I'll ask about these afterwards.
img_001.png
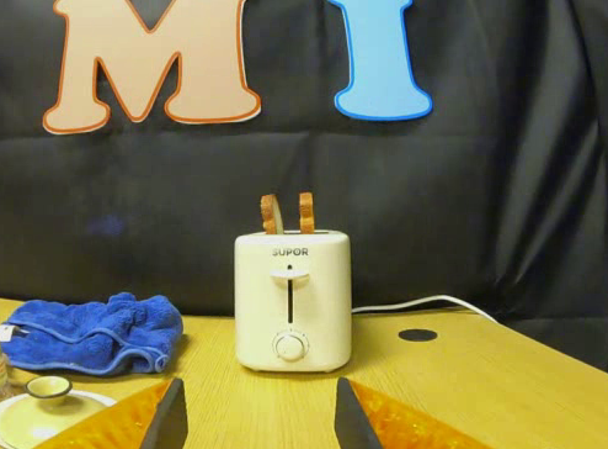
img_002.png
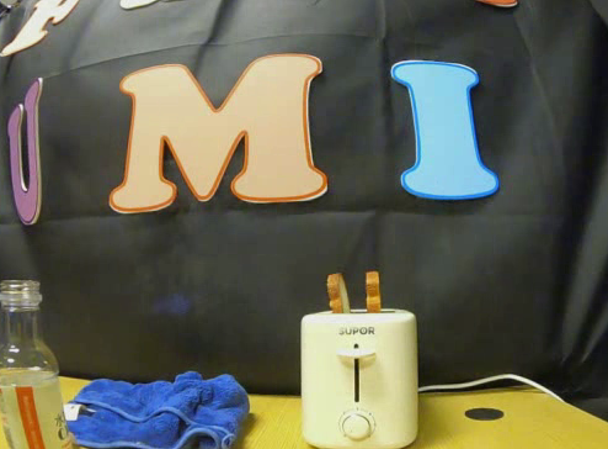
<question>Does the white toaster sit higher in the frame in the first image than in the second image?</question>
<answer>Yes</answer>
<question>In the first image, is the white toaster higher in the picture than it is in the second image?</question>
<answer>Yes</answer>
